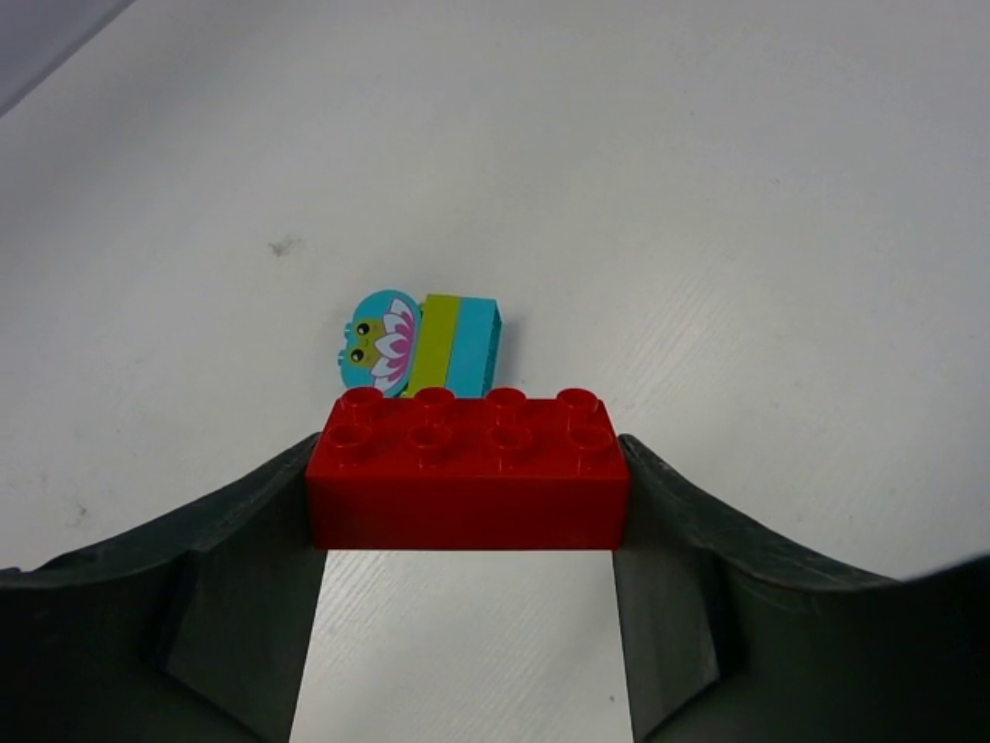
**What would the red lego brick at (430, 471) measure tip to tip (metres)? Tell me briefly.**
About 0.063 m, I think.

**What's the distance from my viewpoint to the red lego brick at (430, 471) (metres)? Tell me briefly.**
Somewhere near 0.117 m.

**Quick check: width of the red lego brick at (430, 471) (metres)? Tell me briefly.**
roughly 0.033 m

